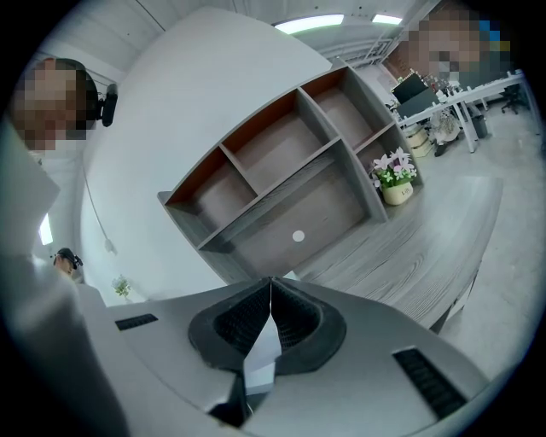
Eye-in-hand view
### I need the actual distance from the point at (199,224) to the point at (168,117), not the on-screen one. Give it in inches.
23

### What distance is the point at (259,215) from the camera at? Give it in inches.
21

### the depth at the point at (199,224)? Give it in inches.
21

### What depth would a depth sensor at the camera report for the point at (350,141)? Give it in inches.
17

